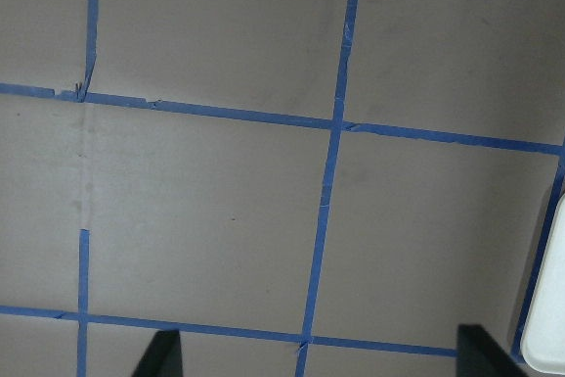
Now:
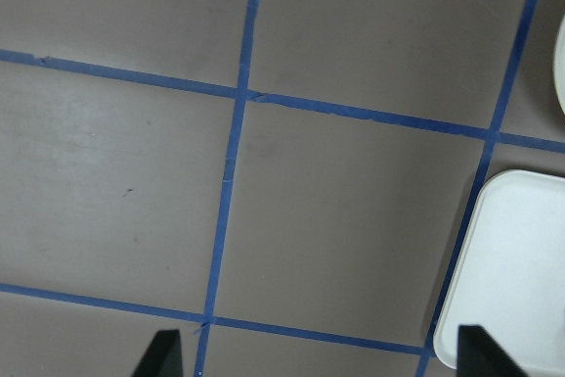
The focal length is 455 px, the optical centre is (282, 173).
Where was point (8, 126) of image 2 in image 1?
[120, 166]
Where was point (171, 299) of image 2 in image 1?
[270, 321]
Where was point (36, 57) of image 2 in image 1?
[148, 101]
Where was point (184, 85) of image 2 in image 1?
[284, 120]
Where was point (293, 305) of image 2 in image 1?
[386, 320]
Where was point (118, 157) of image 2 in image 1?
[222, 189]
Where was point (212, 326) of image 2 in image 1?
[310, 345]
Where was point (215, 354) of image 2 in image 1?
[311, 373]
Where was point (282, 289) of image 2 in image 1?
[376, 306]
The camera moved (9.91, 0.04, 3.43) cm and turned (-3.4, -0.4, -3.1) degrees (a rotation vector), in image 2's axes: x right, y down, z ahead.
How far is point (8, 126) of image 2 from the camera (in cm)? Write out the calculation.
Same point in image 1: (120, 166)
Lens distortion: small
With the camera's turn undone = (120, 166) rotated by (3.4, 0.4, 3.1) degrees = (124, 130)
Parallax in x = 124 - 8 = 116 px
Pixels from centre = 124 - 282 = -158 px
Depth = (focal length * move right - pixels from centre * move ahead) / parallax = (455 * 9.91 - (-158) * 3.43) / 116 = (4509.05 - (-541.94)) / 116 = 5050.99 / 116 = 43.5 cm
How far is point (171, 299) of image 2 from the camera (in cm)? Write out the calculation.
Same point in image 1: (270, 321)
Lens distortion: small
With the camera's turn undone = (270, 321) rotated by (3.4, 0.4, 3.1) degrees = (266, 291)
Parallax in x = 266 - 171 = 95 px
Pixels from centre = 266 - 282 = -16 px
Depth = (focal length * move right - pixels from centre * move ahead) / parallax = (455 * 9.91 - (-16) * 3.43) / 95 = (4509.05 - (-54.88)) / 95 = 4563.93 / 95 = 48.0 cm
